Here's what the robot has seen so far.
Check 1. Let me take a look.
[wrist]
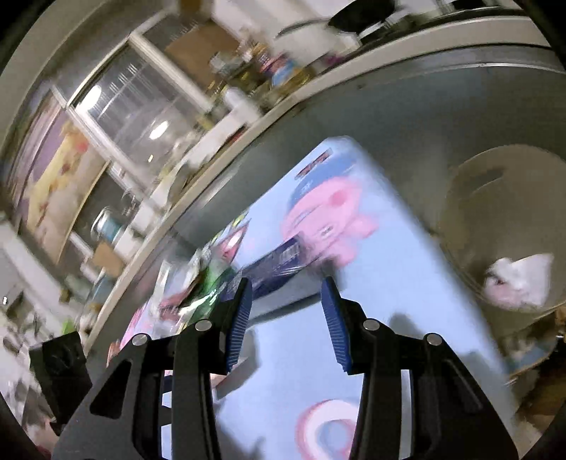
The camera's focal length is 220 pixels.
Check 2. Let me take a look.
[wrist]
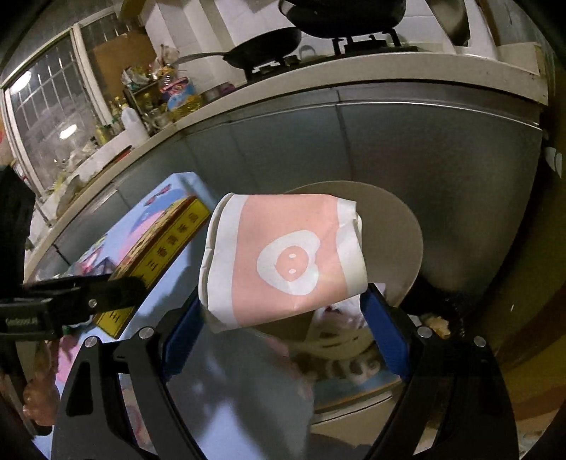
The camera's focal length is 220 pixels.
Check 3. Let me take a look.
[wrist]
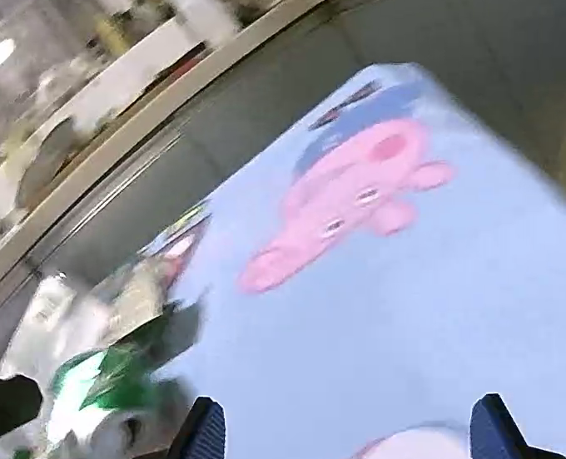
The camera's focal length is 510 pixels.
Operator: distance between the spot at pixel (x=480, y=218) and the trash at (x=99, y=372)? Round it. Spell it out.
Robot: Twenty-three centimetres
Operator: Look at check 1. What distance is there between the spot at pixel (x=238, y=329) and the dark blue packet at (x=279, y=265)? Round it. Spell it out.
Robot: Twelve centimetres
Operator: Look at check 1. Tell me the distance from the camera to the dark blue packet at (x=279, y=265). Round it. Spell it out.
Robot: Twenty centimetres
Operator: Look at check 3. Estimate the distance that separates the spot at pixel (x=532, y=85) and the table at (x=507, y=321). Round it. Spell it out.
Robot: Fifty-eight centimetres
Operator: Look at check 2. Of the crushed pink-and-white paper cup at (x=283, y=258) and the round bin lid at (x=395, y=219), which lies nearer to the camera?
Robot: The crushed pink-and-white paper cup
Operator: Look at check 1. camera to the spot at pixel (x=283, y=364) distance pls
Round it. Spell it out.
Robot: Eighteen centimetres
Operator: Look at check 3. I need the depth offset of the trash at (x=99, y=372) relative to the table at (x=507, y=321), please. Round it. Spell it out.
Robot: Ten centimetres
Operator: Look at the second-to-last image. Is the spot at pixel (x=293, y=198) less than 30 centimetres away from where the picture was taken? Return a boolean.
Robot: True
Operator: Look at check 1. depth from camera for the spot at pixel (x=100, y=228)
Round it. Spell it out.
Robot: One hundred twelve centimetres
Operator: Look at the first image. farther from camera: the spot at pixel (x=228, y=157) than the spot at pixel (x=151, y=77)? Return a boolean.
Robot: False
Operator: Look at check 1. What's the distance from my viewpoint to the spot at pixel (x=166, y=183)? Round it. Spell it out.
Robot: One hundred twenty centimetres
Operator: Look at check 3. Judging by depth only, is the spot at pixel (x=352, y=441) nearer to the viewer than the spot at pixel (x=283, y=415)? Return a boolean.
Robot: True
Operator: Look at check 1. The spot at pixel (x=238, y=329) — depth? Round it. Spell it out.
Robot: Nine centimetres
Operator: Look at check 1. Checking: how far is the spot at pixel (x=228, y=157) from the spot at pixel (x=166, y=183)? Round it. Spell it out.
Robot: Sixty-six centimetres
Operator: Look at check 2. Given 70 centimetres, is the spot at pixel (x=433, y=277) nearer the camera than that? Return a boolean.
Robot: True
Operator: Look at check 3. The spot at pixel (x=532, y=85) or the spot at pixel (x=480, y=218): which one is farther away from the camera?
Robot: The spot at pixel (x=532, y=85)
